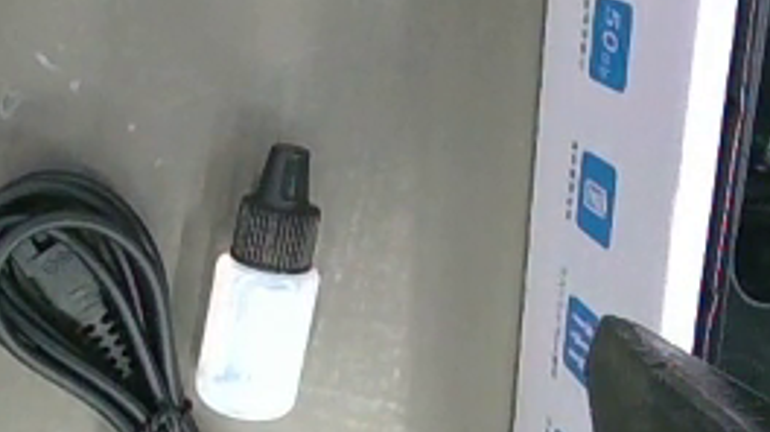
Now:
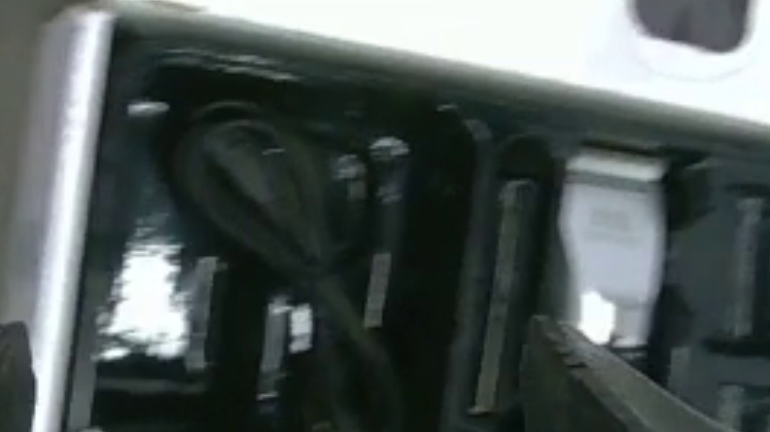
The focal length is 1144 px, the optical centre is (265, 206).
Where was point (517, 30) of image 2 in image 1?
out of view
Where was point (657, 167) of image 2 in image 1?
out of view
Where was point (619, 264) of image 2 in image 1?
out of view
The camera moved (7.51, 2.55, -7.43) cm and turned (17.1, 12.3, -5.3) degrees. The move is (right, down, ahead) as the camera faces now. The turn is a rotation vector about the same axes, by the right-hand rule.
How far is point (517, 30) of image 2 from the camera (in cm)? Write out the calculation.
Same point in image 1: out of view, so can't triangulate
Estimated depth ≈ 30.0 cm
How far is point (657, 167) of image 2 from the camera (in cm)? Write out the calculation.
Same point in image 1: out of view, so can't triangulate
Estimated depth ≈ 35.3 cm
